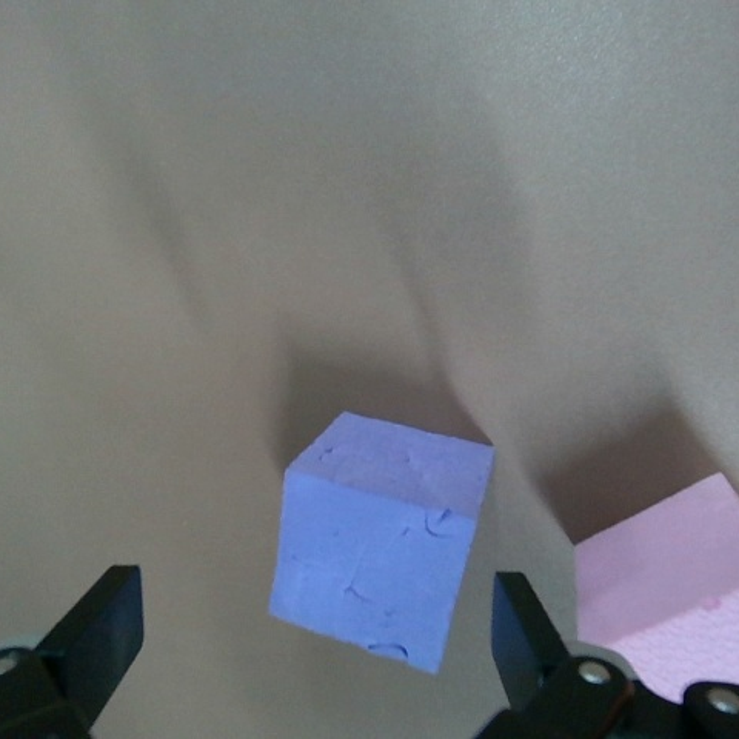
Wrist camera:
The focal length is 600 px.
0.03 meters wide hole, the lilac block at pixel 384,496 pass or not no
